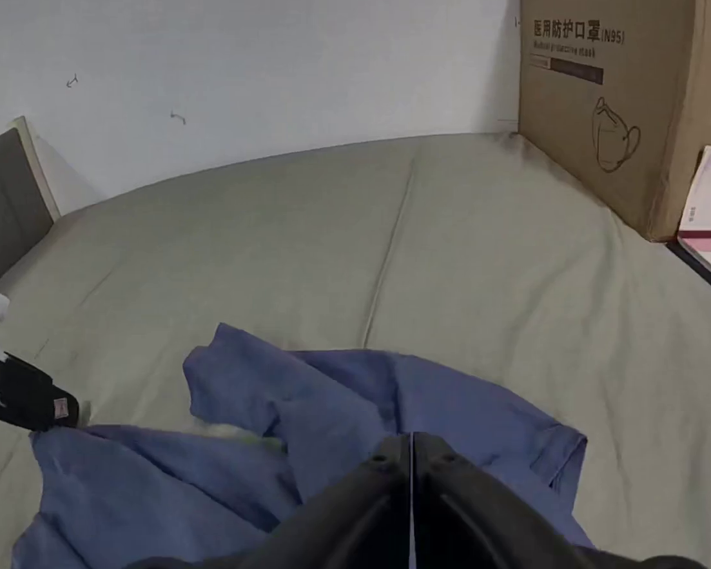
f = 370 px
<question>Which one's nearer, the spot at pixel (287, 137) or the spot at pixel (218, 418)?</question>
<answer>The spot at pixel (218, 418) is in front.</answer>
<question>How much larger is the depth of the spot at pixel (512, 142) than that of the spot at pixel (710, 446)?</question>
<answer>Close to 24.3 in.</answer>
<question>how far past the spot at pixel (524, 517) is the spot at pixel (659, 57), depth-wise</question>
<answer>Something like 9.7 in.</answer>
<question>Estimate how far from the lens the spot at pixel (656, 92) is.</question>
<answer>Around 13.3 in.</answer>
